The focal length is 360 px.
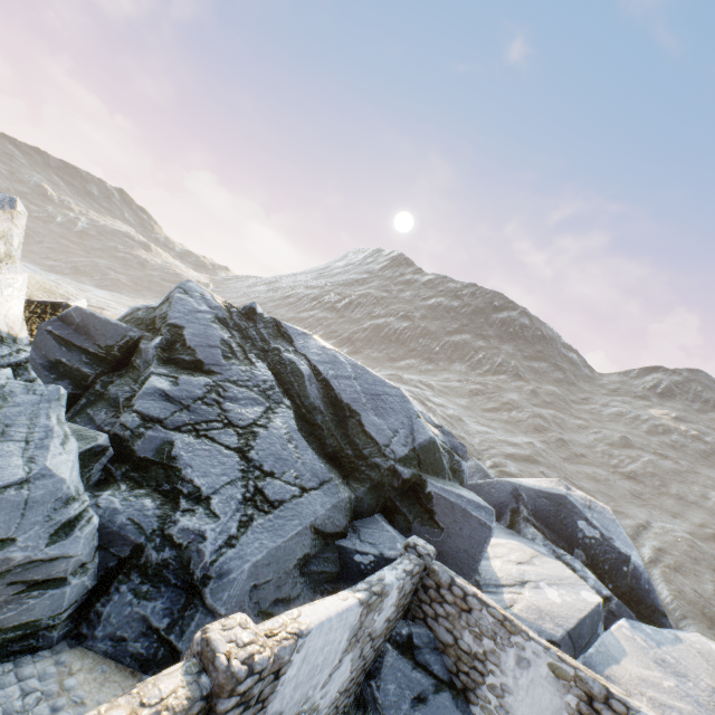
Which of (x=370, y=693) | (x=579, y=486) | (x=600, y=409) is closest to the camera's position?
(x=370, y=693)

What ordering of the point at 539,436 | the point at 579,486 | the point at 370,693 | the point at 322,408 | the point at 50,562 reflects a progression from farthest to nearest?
the point at 539,436 > the point at 579,486 > the point at 322,408 > the point at 370,693 > the point at 50,562

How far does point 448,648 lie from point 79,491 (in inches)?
330

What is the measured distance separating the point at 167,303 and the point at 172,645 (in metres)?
11.1

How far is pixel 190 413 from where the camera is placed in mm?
9539

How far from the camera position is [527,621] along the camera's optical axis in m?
9.28

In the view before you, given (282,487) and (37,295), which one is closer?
(282,487)

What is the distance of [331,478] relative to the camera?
384 inches

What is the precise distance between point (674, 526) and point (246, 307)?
45719 mm

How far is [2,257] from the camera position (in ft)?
33.4

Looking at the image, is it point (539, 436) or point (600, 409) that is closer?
point (539, 436)

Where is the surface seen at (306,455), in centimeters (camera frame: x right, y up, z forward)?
(-142, -273, 998)

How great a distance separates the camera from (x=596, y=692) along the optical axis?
687 centimetres

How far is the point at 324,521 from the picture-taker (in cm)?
876

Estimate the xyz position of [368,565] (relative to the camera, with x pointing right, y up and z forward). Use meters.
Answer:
(0.29, -5.66, 9.72)

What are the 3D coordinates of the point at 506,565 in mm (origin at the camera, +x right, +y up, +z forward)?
(4931, -6889, 11820)

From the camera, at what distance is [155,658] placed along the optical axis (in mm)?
6492

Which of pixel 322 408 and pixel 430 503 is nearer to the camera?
pixel 430 503

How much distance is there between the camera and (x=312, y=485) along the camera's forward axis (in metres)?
9.22

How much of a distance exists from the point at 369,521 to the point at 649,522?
3902 centimetres

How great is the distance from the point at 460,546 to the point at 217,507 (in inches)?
288

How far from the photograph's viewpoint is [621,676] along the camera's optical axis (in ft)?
28.5

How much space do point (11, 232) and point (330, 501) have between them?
13458 mm
